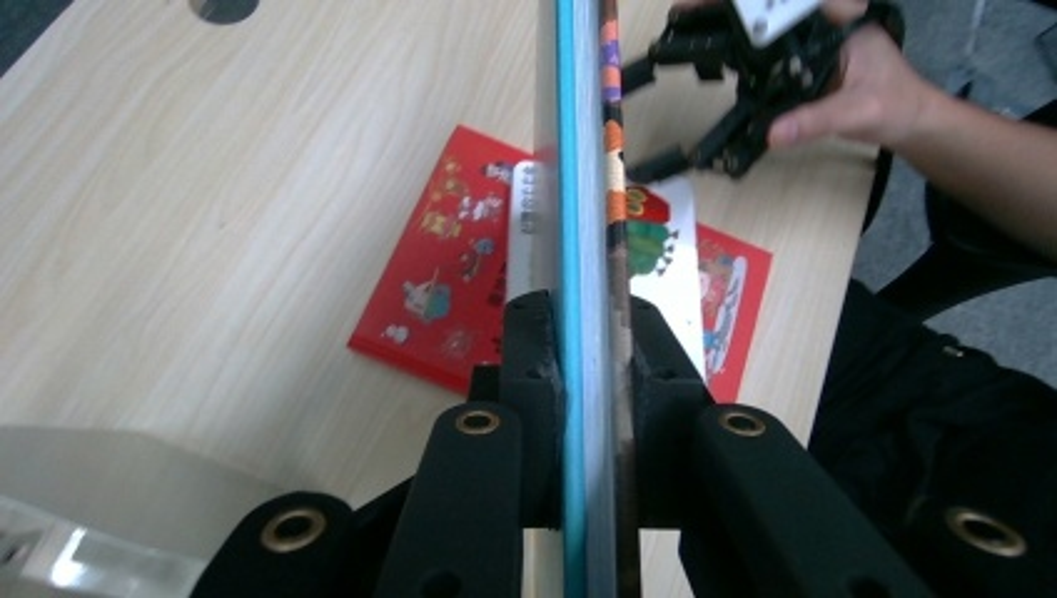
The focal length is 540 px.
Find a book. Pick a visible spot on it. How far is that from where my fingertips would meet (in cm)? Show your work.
Where the fingertips would meet: pixel (574, 335), depth ≈ 11.4 cm
Book: pixel (430, 320), depth ≈ 34.5 cm
Forward = object depth - fingertip depth = 34.5 - 11.4 = 23.1 cm
Right of the fingertips ≈ -7.2 cm
Down from the fingertips ≈ 0.6 cm
Straight-line distance = √(forward² + right² + down²) = √(23.1² + (-7.2)² + 0.6²) = 24.2 cm
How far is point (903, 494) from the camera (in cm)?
40.6
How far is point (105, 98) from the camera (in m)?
0.369
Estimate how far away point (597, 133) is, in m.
0.092
